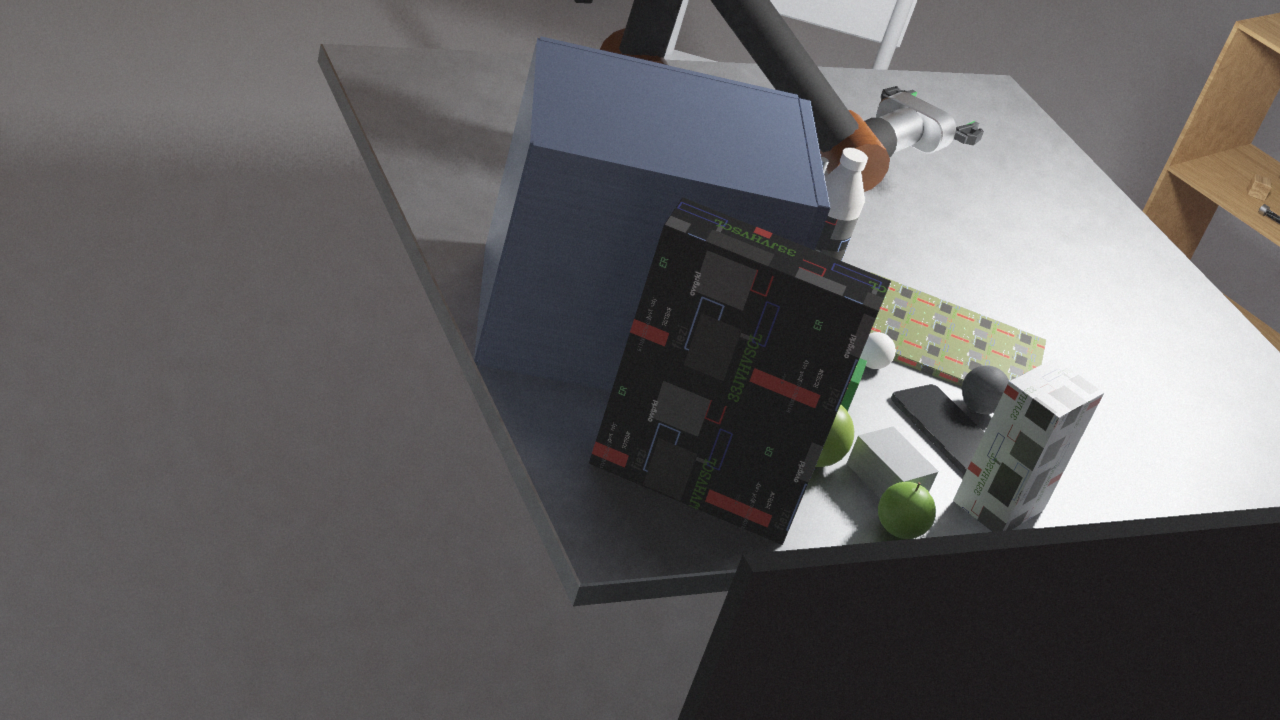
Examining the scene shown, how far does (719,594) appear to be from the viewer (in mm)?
2881

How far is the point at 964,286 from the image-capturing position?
234.6 cm

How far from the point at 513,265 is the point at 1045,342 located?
29.48 inches

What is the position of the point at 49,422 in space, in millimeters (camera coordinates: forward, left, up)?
(2801, 905, -96)

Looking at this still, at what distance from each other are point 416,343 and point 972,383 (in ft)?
4.429

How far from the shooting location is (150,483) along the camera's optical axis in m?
2.752

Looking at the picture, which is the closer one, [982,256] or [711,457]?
[711,457]

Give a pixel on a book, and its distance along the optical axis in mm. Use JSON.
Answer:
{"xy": [952, 337], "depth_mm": 2221}

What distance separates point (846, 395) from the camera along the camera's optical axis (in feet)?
6.649

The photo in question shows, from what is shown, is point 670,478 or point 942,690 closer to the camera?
point 942,690

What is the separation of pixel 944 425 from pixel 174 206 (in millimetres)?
1781

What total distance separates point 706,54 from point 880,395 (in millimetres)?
2445

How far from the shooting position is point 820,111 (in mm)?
2242

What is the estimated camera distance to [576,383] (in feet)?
6.449

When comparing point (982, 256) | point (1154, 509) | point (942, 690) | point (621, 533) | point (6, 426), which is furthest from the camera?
point (6, 426)

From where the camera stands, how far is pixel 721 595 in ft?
9.450

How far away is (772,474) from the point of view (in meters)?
1.799

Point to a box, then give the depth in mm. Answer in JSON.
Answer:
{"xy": [735, 368], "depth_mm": 1750}

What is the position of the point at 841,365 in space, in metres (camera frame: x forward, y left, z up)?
(1.712, -0.189, -0.005)
